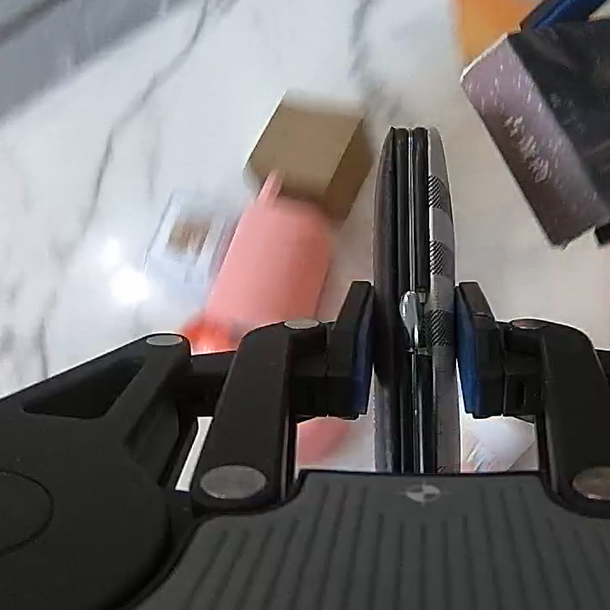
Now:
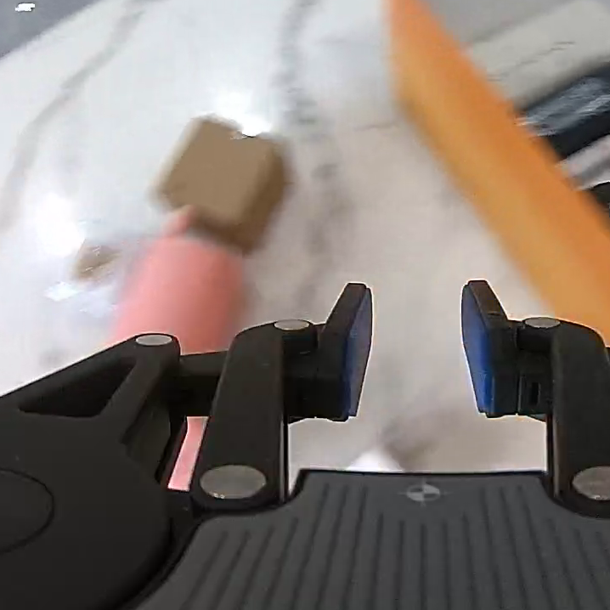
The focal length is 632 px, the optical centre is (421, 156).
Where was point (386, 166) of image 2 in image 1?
[458, 137]
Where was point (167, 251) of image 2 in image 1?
[258, 221]
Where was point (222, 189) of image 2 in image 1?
[309, 158]
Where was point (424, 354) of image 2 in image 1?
[508, 301]
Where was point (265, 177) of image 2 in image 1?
[349, 145]
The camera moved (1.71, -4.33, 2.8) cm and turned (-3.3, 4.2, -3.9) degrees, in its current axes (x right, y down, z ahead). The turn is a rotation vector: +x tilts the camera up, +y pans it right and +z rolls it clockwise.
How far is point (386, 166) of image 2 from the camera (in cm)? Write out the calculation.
Same point in image 1: (458, 137)
Lens distortion: small
Corrected for the turn = (458, 137) rotated by (3.3, -4.2, 3.9) degrees = (414, 102)
Parallax in y = 102 - 166 = -64 px
Pixels from centre = 102 - 156 = -54 px
Depth = (focal length * move down - pixels from centre * move ahead) / parallax = (632 * (-4.33) - (-54) * 2.8) / (-64) = (-2736.56 - (-151.2)) / (-64) = -2585.36 / (-64) = 40.4 cm
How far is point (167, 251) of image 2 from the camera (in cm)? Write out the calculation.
Same point in image 1: (258, 221)
Lens distortion: too large to triangulate
Depth by eye ≈ 30.6 cm
